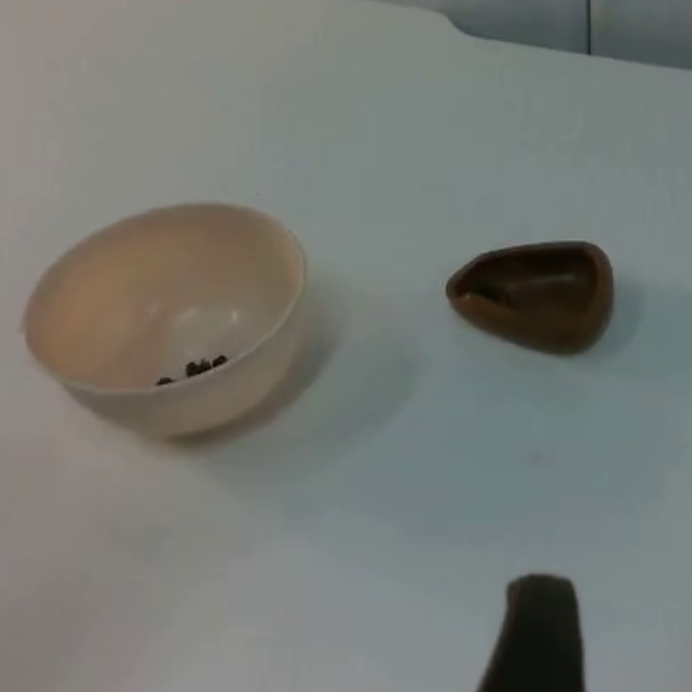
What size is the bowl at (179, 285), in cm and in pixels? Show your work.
Physical size ≈ 13.9 cm
Edges: (24, 321), (296, 321)
Size in the image = 296 - 24 = 272 px
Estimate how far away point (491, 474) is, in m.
0.525
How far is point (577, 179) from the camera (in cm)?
69.1
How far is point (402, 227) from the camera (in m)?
0.672
